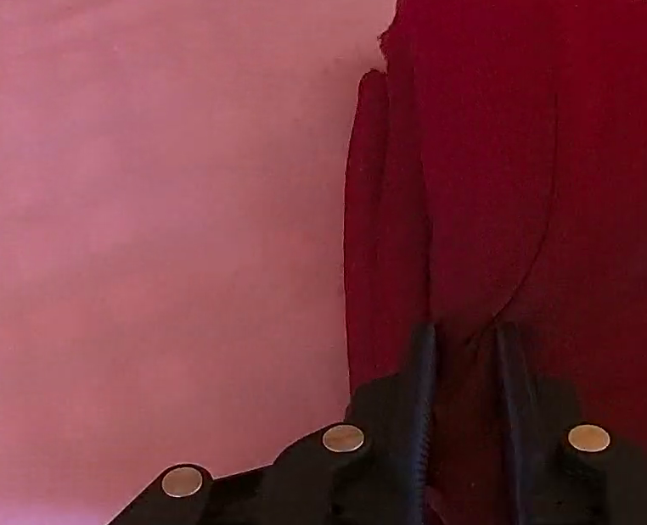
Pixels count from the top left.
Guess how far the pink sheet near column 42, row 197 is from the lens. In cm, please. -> Close to 18.0 cm.
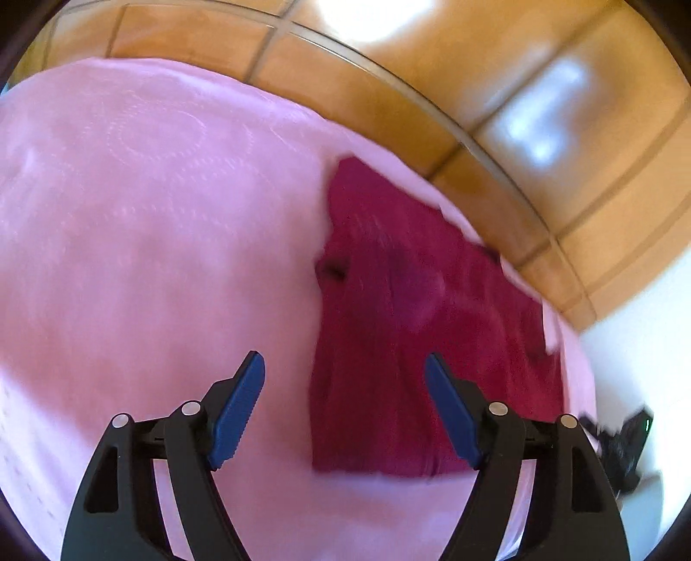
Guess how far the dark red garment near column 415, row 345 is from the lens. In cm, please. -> Close to 20.1 cm.
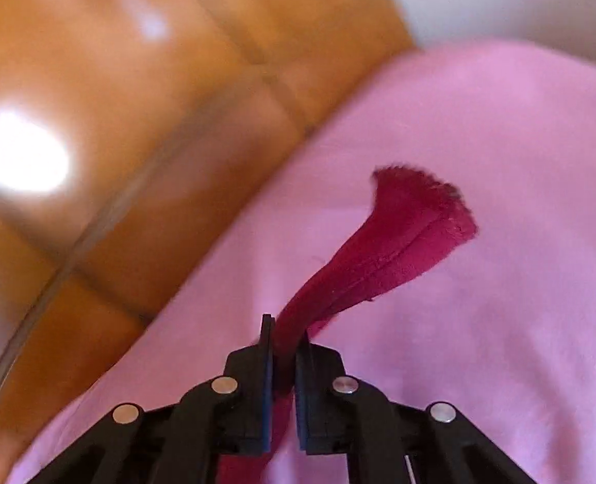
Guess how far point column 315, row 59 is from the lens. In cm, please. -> Close to 44.8 cm.
